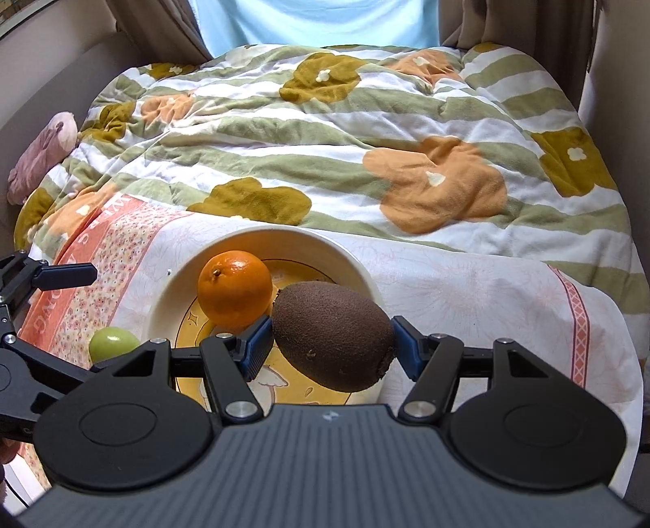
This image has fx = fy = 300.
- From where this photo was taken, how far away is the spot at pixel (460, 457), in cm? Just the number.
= 4.2
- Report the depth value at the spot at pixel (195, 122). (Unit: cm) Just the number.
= 82.0
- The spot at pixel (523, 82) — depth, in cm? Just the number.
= 61.2
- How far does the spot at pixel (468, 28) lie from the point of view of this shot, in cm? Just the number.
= 71.6
